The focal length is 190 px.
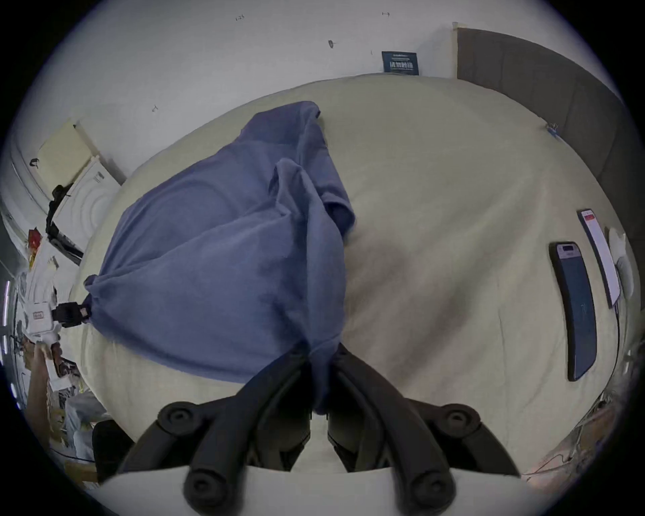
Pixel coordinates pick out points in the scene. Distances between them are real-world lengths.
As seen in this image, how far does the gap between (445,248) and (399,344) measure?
0.273 feet

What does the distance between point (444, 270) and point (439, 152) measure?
167 millimetres

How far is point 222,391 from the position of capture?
12.0 cm

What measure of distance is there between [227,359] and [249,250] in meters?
0.09

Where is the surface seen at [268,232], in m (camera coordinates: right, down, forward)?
(-0.045, -0.022, 0.155)

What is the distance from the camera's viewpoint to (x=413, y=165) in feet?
0.60

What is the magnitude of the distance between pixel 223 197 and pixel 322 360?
21.6 centimetres

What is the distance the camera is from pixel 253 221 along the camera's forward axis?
0.556 feet

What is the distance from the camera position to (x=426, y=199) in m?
0.16

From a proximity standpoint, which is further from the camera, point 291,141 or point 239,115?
point 239,115

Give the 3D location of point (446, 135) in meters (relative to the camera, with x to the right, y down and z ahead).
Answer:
(0.183, -0.182, 0.204)

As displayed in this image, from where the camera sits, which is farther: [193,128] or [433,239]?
[193,128]

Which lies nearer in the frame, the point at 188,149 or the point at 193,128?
the point at 188,149

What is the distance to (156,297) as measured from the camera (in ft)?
0.50

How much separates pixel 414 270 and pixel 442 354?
0.06 meters

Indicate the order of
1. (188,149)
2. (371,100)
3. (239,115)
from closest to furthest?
1. (371,100)
2. (188,149)
3. (239,115)

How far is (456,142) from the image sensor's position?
192 millimetres

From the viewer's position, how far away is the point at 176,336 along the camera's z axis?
138mm

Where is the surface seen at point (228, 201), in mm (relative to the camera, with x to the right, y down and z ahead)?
(-112, -68, 203)

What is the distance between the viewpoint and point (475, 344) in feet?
0.31

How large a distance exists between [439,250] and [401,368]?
0.09 m

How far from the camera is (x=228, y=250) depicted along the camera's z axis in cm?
15.7

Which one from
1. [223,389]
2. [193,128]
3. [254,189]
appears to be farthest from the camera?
[193,128]
